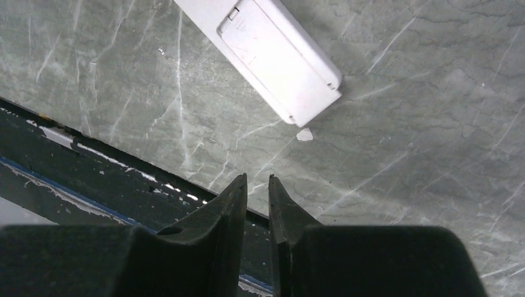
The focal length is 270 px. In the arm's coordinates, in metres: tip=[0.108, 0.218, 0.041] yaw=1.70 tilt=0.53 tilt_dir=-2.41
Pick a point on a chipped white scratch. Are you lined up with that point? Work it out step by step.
Chipped white scratch: pixel (412, 20)
Going straight down, the gripper lands at: (274, 155)
Offset right in the picture ≈ 0.067 m
Offset up in the picture ≈ 0.080 m
Picture right, in the arm's axes = (cos(yaw), sin(yaw)) = (cos(1.70), sin(1.70)) = (-0.129, 0.992)
Picture up, in the arm's axes = (-sin(yaw), cos(yaw)) = (-0.992, -0.129)
Move = offset right * picture right + offset up * picture up = 0.067 * (-0.129, 0.992) + 0.080 * (-0.992, -0.129) = (-0.088, 0.056) m
Goal = tip + move = (0.108, 0.218) + (-0.088, 0.056) = (0.020, 0.274) m
Length of the move = sqrt((-0.088)^2 + 0.056^2) = 0.104 m
Lined up (within 0.02 m)? 0.104 >= 0.02, so no
